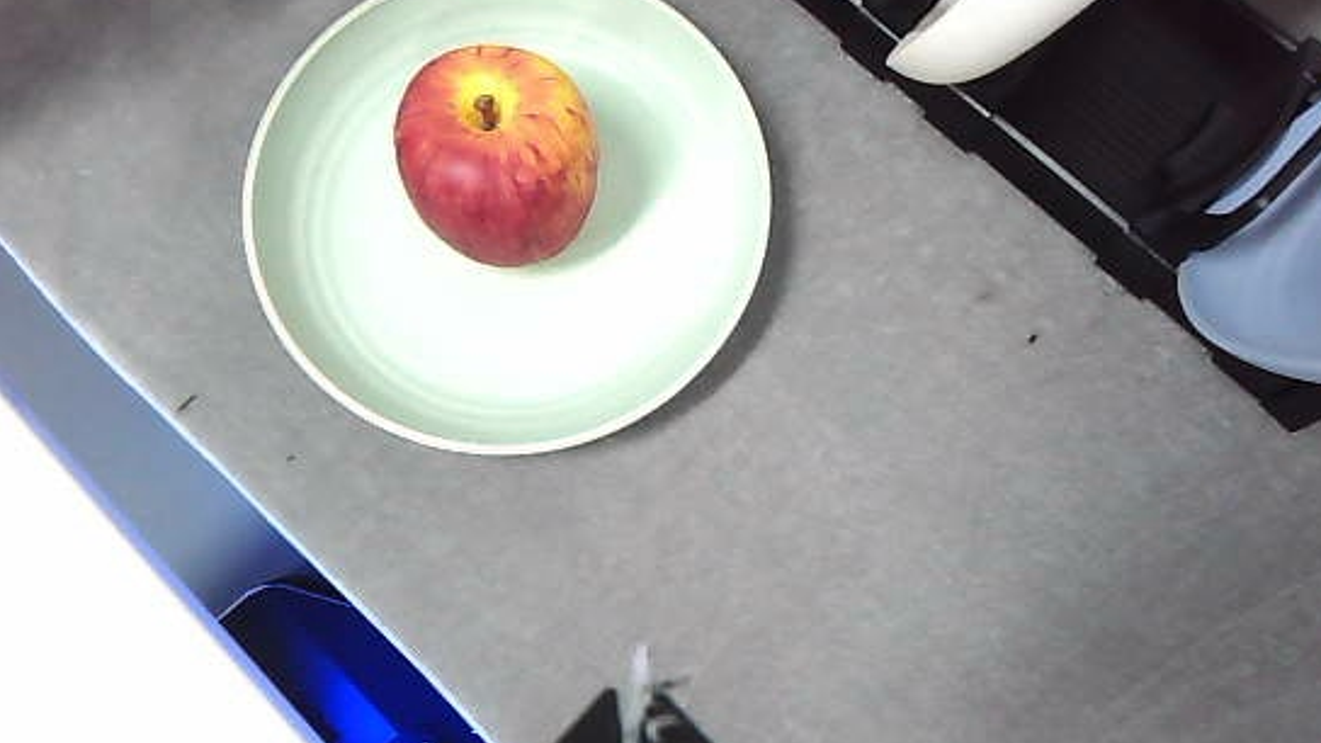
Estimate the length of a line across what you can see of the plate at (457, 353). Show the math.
True span ≈ 19.8 cm
Edge pixels: (244, 206), (768, 206)
Span in the image = 768 − 244 = 524 px
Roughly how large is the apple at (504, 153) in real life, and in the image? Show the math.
True span ≈ 6.8 cm
Edge pixels: (402, 174), (595, 136)
Span in the image = √((595 − 402)² + (174 − 136)²) = 197 px
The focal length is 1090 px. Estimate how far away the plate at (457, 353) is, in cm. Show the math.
Depth = focal length × true span ÷ span in the image = 1090 × 19.8 ÷ 524 = 41.2 cm
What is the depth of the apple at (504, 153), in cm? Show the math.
Depth = focal length × true span ÷ span in the image = 1090 × 6.8 ÷ 197 = 37.6 cm
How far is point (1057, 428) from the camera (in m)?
0.422
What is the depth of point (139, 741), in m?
0.397
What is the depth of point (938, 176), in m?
0.442
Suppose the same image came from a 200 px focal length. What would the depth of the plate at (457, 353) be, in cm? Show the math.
Depth = focal length × true span ÷ span in the image = 200 × 19.8 ÷ 524 = 7.6 cm
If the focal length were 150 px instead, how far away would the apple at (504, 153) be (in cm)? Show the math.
Depth = focal length × true span ÷ span in the image = 150 × 6.8 ÷ 197 = 5.2 cm
